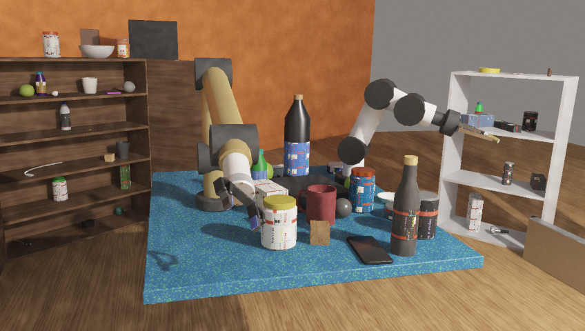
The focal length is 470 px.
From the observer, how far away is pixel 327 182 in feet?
4.91

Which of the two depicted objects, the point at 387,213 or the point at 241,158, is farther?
the point at 387,213

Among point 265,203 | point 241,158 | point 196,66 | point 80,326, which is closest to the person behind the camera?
point 241,158

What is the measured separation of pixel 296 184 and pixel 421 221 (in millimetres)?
439

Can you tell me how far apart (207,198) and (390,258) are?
0.56m

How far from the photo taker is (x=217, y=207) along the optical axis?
132.4cm

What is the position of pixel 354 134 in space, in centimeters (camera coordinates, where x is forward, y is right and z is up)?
(157.1, 20.8, 10.6)

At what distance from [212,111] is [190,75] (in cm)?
158.4

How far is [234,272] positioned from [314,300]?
116.6cm

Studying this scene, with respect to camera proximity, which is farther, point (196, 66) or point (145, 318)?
point (145, 318)

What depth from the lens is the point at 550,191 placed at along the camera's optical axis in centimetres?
251.1

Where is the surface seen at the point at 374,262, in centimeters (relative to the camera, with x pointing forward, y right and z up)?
(102.8, 18.2, -21.4)

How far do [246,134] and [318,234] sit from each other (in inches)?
11.94

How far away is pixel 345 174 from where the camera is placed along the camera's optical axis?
161.2 cm

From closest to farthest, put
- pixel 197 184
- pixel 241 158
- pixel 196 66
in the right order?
pixel 241 158 < pixel 196 66 < pixel 197 184

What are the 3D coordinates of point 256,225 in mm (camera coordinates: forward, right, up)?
(866, -66, -112)

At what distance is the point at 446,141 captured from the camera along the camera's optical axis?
110.68 inches

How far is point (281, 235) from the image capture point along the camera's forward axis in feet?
3.52

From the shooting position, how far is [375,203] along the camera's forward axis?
4.735 feet

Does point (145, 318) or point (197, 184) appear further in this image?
point (145, 318)

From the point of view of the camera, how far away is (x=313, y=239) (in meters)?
1.12

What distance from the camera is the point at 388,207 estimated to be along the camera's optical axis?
130.7 centimetres

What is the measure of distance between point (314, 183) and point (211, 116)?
0.48m
